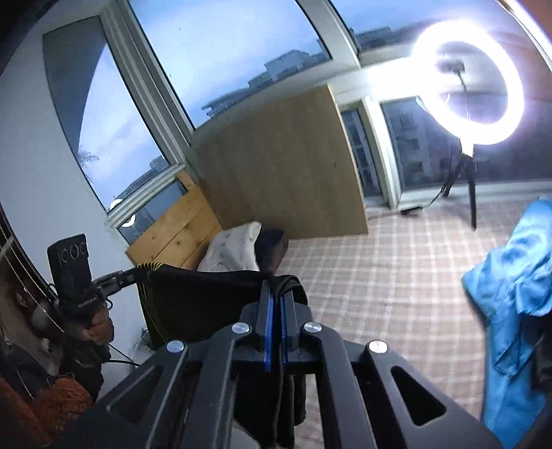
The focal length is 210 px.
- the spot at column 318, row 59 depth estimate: 424mm
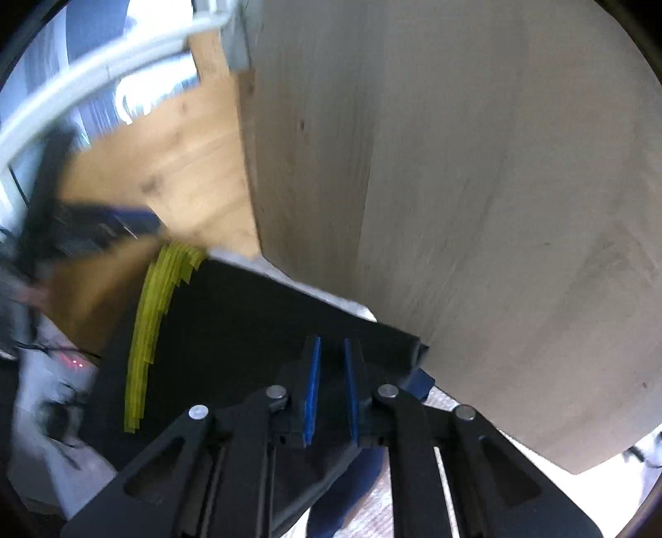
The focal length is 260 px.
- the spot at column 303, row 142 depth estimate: 213mm
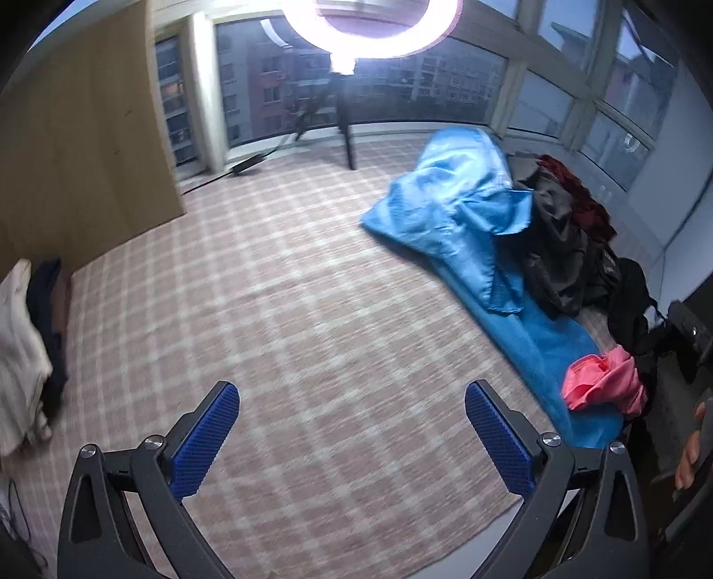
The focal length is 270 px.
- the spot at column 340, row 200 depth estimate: 421mm
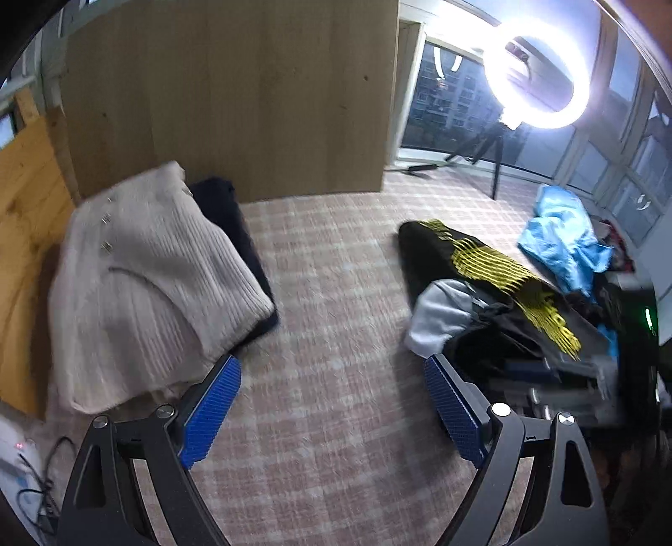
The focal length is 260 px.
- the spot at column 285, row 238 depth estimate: 342mm
